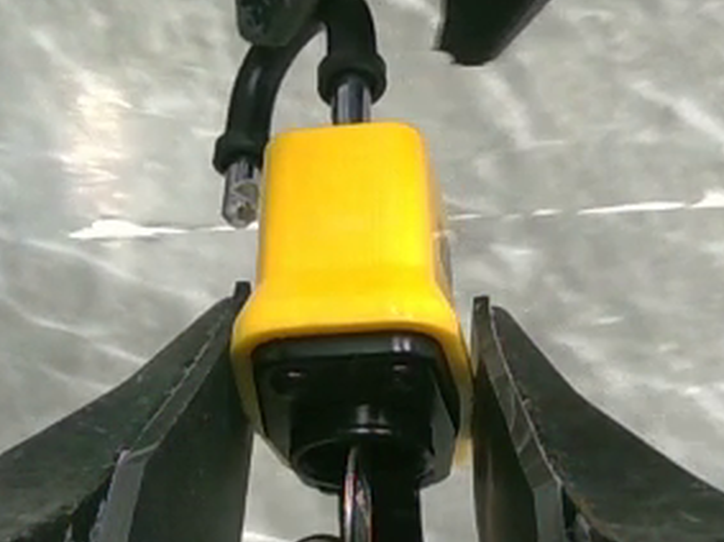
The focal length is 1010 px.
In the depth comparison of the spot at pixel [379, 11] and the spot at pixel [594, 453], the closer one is the spot at pixel [594, 453].
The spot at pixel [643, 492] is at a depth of 3.1 in.
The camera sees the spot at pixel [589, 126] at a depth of 19.4 in.
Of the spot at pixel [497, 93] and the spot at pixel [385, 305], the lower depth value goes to the spot at pixel [385, 305].
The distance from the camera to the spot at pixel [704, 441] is 18.1 in.
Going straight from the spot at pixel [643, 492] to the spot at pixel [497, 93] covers 16.2 in.
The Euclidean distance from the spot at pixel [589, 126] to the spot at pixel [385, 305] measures 15.5 in.
